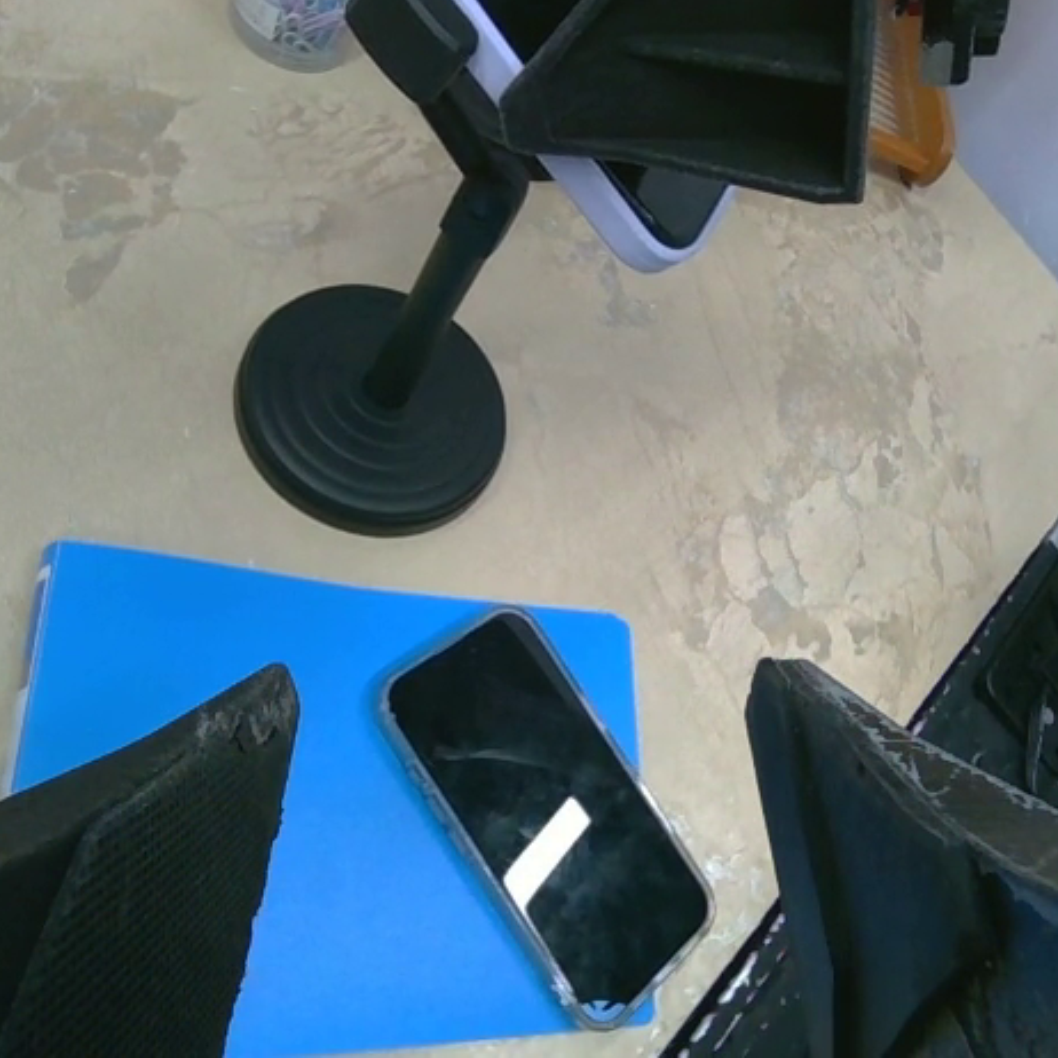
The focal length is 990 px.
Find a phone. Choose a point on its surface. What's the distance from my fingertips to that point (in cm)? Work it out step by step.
Where the fingertips would meet: pixel (542, 685), depth: about 14.8 cm
Phone: pixel (516, 761), depth: about 37.2 cm
Forward = object depth - fingertip depth = 37.2 - 14.8 = 22.4 cm
Right of the fingertips: about -2.1 cm
Down from the fingertips: about 6.7 cm
Total distance = sqrt(forward^2 + right^2 + down^2) = sqrt(22.4^2 + (-2.1)^2 + 6.7^2) = 23.5 cm
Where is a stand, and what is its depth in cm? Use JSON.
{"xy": [367, 381], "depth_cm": 39.8}
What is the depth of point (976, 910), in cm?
7.6
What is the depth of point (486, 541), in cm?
41.6
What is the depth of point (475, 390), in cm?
42.5
